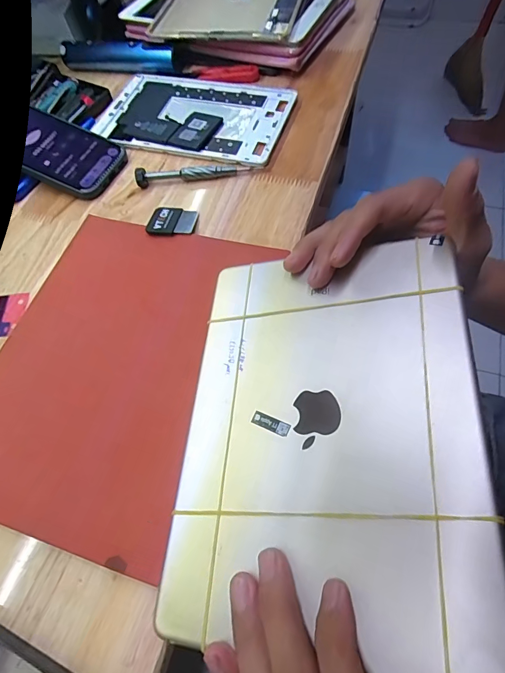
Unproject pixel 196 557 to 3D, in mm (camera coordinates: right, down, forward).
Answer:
(-31, 121, 206)

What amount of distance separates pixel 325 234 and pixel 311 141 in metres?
0.171

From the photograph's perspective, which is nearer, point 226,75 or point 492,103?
point 226,75

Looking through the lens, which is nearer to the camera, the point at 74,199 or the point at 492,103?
the point at 74,199

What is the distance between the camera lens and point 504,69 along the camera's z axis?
1186mm

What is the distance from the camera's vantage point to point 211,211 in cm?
35.2

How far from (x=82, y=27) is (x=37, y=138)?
0.677 feet

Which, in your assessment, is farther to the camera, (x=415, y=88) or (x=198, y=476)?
(x=415, y=88)

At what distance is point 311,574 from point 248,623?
3.6 centimetres

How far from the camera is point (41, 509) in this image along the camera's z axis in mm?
233

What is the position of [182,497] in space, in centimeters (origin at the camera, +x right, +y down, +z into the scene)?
(-4.2, 9.6, 22.5)

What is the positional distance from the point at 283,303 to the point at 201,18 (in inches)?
22.22

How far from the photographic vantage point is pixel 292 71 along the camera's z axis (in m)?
0.425

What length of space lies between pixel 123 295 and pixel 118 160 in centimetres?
16.7

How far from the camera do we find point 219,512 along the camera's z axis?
0.694 feet

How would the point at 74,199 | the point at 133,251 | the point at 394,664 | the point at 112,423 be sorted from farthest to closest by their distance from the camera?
the point at 74,199 → the point at 133,251 → the point at 112,423 → the point at 394,664

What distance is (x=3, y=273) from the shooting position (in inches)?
13.32

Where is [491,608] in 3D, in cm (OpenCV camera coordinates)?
(9.8, 11.2, 15.5)

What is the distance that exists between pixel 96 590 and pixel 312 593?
126 millimetres

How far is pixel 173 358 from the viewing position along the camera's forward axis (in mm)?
272

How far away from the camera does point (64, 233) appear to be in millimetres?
352

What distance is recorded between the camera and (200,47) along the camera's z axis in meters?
0.442

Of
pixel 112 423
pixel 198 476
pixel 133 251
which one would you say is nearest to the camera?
pixel 198 476
